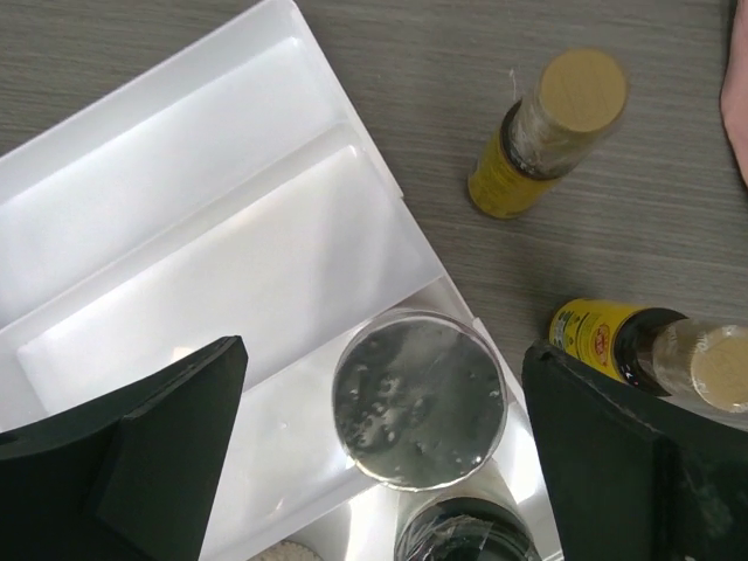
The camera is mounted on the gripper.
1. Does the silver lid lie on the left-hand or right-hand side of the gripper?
Right
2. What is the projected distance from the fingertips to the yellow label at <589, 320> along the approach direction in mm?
61 mm
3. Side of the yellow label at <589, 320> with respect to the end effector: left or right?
Right
